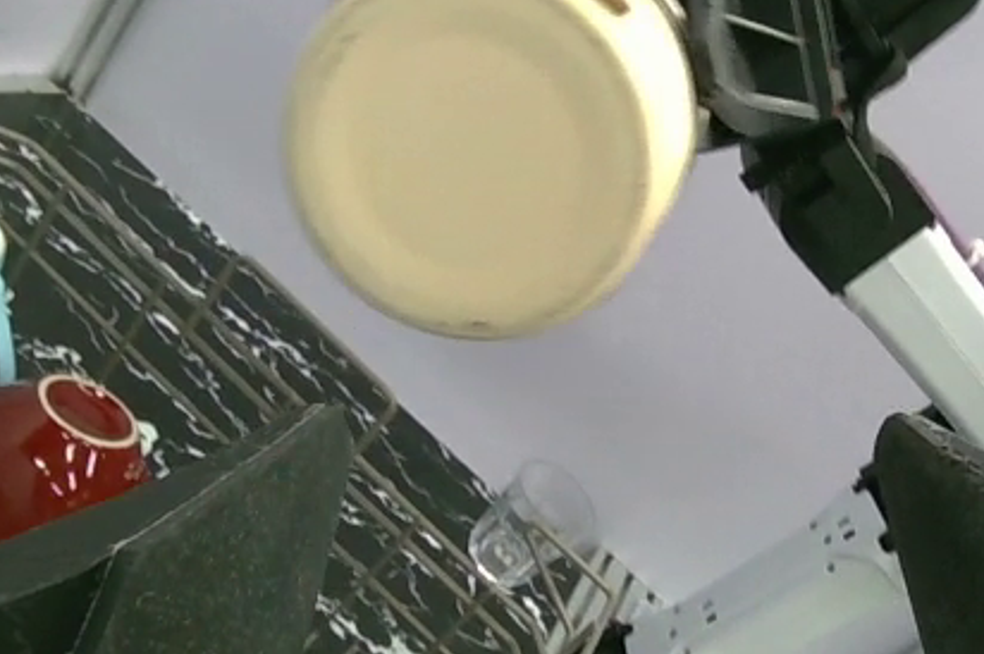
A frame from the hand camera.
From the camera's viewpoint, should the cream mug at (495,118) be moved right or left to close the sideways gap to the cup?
Left.
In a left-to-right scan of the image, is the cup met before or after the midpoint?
Before.
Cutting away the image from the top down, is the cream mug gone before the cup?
Yes.
